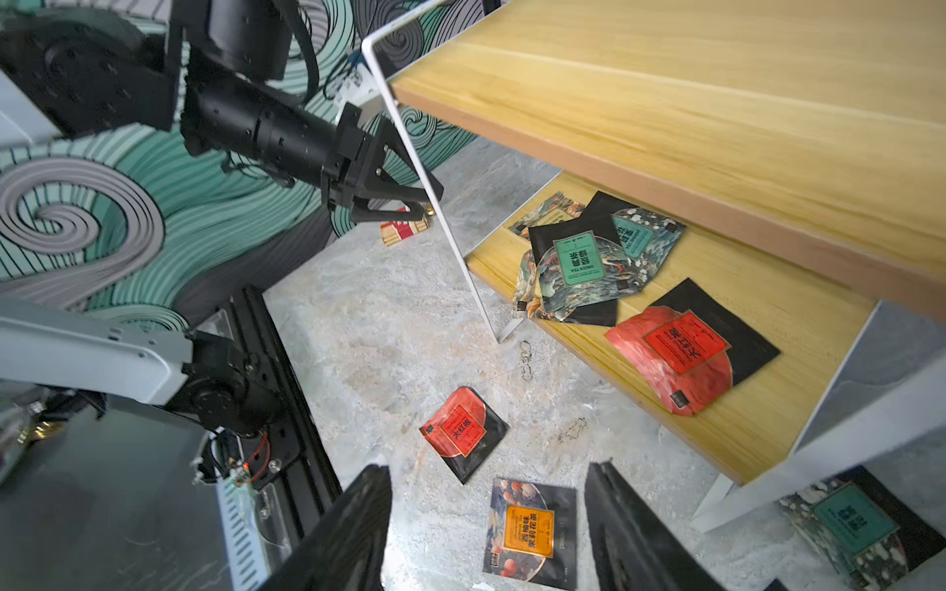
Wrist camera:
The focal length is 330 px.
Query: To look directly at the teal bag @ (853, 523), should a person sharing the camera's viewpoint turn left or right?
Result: right
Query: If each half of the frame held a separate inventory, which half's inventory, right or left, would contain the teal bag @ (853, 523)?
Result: right
